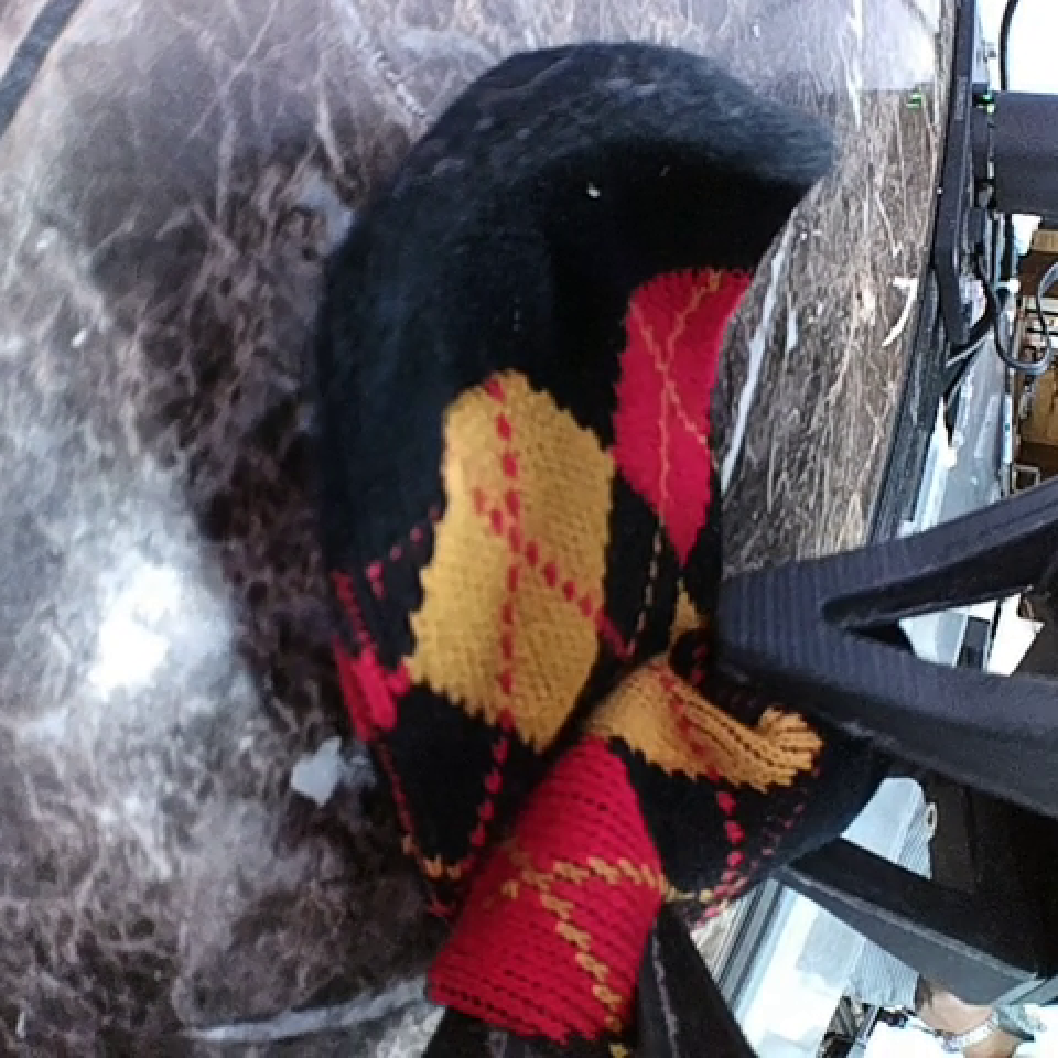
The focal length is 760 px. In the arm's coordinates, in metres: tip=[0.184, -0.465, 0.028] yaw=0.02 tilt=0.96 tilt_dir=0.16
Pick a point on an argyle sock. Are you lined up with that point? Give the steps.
Argyle sock: pixel (538, 285)
Going straight down, the gripper lands at: (513, 896)
Error right in the image ≈ 0.001 m
Error up in the image ≈ 0.081 m
Image right, in the arm's axes = (cos(yaw), sin(yaw)) = (cos(0.02), sin(0.02)) = (1.000, 0.020)
Image up, in the arm's axes = (-sin(yaw), cos(yaw)) = (-0.020, 1.000)
Move = error right * image right + error up * image up = 0.001 * (1.000, 0.020) + 0.081 * (-0.020, 1.000) = (-0.001, 0.081) m
New position = tip + move = (0.184, -0.465) + (-0.001, 0.081) = (0.183, -0.384) m
Length of the move = sqrt((-0.001)^2 + 0.081^2) = 0.081 m
Lined up (within 0.02 m)? 0.081 >= 0.02, so no
